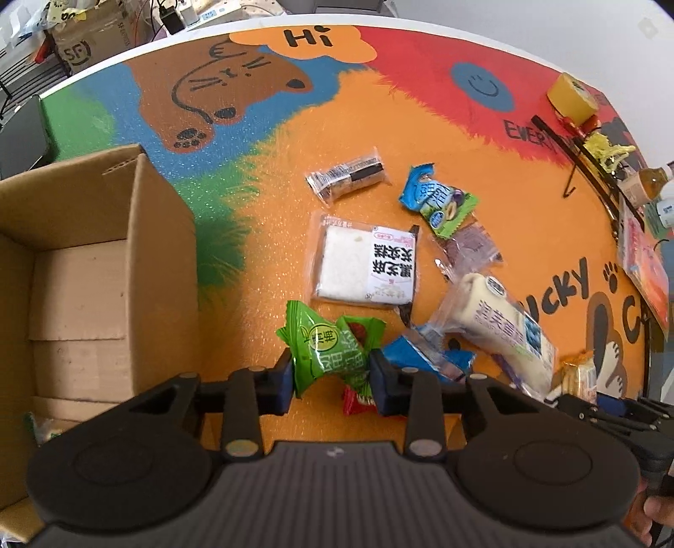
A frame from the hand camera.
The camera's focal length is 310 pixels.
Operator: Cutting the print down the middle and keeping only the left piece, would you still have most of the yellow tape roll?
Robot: no
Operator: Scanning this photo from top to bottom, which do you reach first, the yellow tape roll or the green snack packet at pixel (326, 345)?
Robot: the yellow tape roll
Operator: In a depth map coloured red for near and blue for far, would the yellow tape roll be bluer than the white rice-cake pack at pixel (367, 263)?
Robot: yes
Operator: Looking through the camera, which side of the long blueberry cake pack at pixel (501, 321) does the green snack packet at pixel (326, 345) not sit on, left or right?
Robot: right
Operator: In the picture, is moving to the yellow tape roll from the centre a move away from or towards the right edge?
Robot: towards
